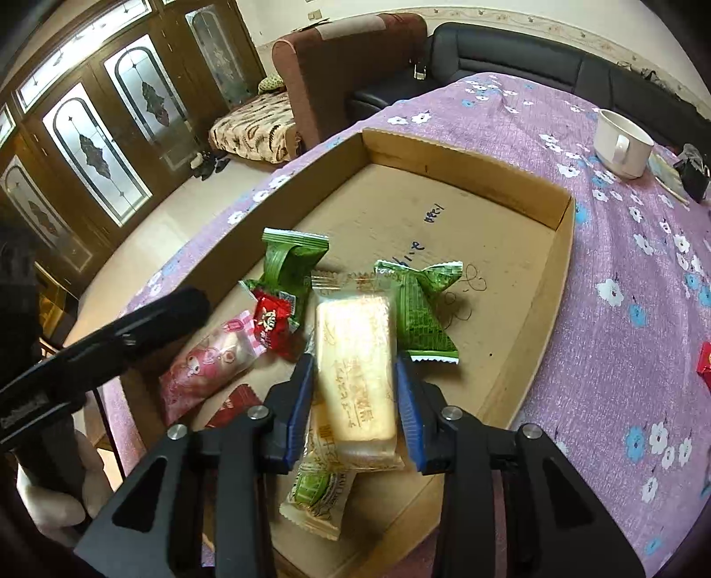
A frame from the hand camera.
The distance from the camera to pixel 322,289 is 12.6 centimetres.
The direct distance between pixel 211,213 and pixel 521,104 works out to 204.1 centimetres.
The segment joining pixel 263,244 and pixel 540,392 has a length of 22.0 centimetres.
